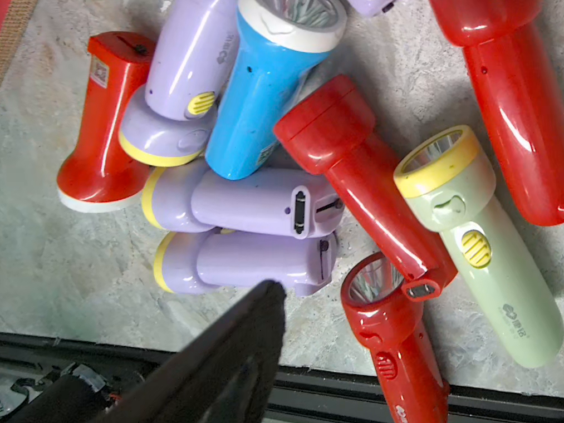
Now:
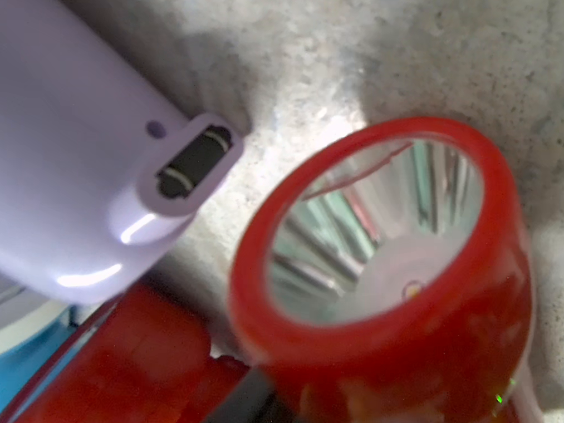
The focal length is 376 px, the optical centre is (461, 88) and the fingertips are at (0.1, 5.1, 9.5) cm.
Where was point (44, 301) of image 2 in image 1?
[338, 27]
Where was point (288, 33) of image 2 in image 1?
out of view
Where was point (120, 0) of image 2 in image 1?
out of view
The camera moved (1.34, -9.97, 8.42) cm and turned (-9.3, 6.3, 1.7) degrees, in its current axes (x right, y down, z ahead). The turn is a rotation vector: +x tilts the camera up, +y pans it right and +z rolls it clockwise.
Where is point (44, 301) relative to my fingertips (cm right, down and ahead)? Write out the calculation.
In image 1: (338, 27)
Lens distortion: small
Without the rotation = (338, 27) rotated by (9.3, -6.3, -1.7) degrees = (281, -38)
Disparity in y = -38 - 301 = -339 px
Pixels from centre = -38 - 88 = -126 px
Depth = (focal length · move down - pixels from centre · move ahead) / disparity = (376 · (-9.97) - (-126) · 8.42) / (-339) = (-3748.72 - (-1060.92)) / (-339) = -2687.8 / (-339) = 7.9 cm
Right of the camera ≈ -8.8 cm
Down from the camera ≈ 4.2 cm
Offset = (right, down, depth) - fingertips = (-8.8, 4.2, 7.9) - (0.1, 5.1, 9.5) = (-8.9, -0.9, -1.6) cm
Between the fingers? no
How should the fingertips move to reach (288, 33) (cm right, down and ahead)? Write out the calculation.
In image 1: out of view, so can't triangulate
Estimated depth ≈ 7.8 cm
Right of the camera = (x - centre x) · depth / focal length = (288 - 461) · 7.8 / 376 = -3.6 cm
Down from the camera = (y - centre y) · depth / focal length = (33 - 88) · 7.8 / 376 = -1.1 cm
Offset = (right, down, depth) - fingertips = (-3.6, -1.1, 7.8) - (0.1, 5.1, 9.5) = (-3.7, -6.2, -1.7) cm
Between the fingers? no
